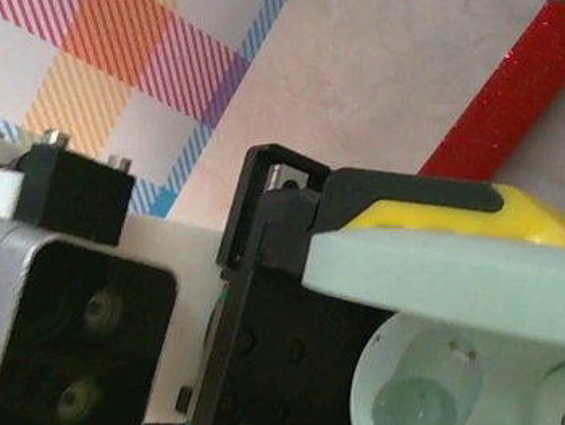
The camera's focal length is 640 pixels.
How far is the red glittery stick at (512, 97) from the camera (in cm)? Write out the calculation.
Real span ≈ 4.0 cm
Edges: (487, 77), (540, 118)
Apparent span = √((540 − 487)² + (118 − 77)²) = 67 px
Depth = focal length × real span / apparent span = 640 × 4.0 / 67 = 38.2 cm
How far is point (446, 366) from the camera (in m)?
0.12
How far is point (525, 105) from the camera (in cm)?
38.0
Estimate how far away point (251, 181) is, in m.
0.17
